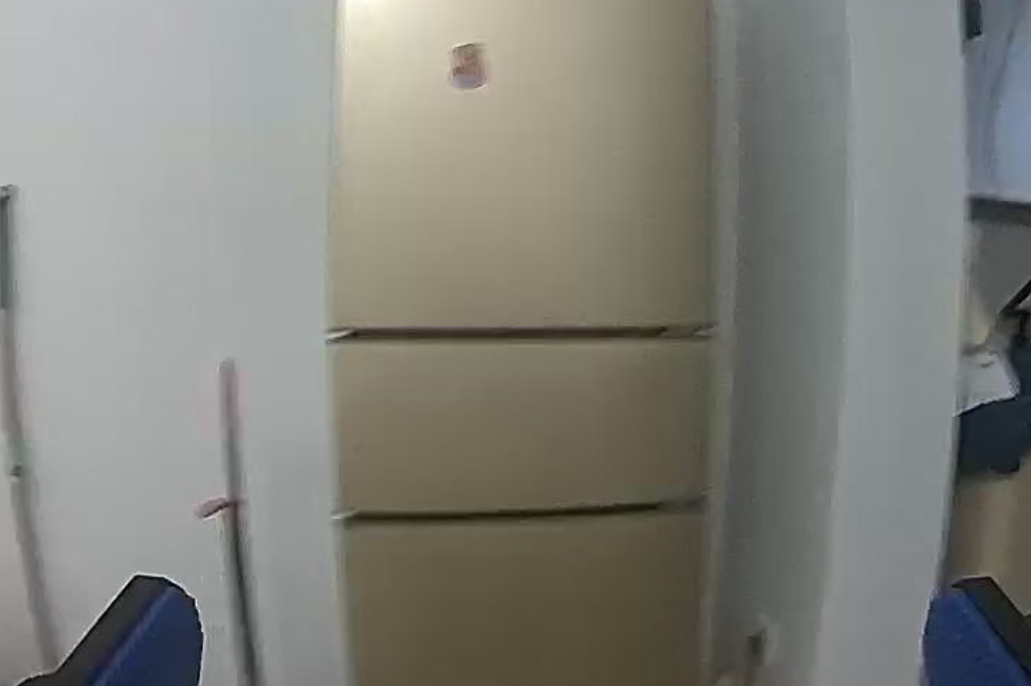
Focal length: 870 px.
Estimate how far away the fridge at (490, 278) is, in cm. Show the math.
True size: about 52.0 cm
Opposite edges: (331, 279), (711, 277)
Apparent size = sqrt((711 - 331)^2 + (279 - 277)^2) = 380 px
Distance = focal length * true size / apparent size = 870 * 52.0 / 380 = 119.1 cm
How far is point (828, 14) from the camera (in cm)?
137.8
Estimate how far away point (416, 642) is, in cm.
117.2
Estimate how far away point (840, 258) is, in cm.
137.5
